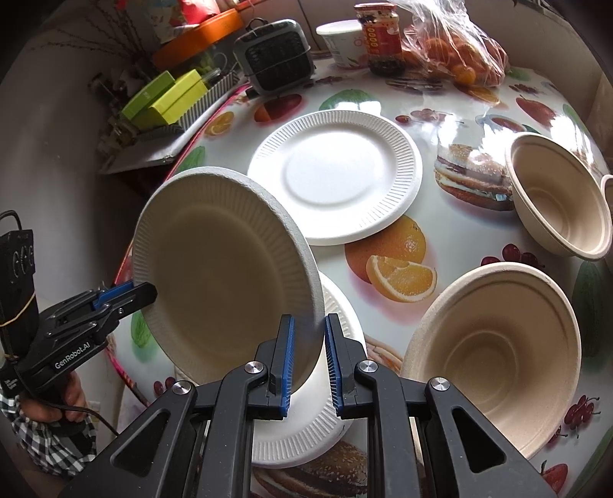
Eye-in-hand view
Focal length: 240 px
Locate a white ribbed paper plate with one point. 307,421
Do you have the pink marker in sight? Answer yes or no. no
